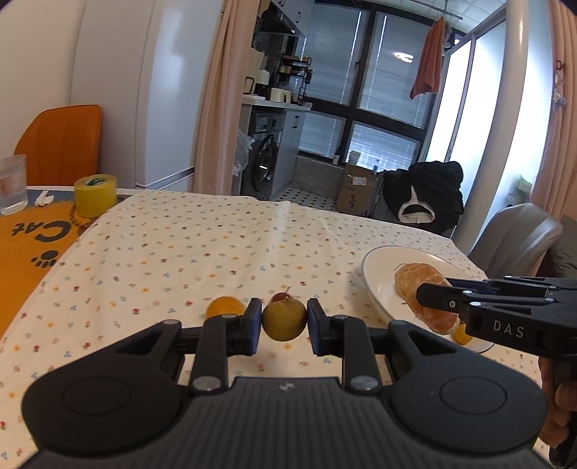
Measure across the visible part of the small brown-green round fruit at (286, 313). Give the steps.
True span ≈ 2.5 cm
Endpoints: (270, 338), (297, 299)
Apparent span = √((297 − 270)² + (338 − 299)²) = 47 px
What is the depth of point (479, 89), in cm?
118.7
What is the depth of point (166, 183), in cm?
97.6
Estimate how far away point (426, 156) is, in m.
2.26
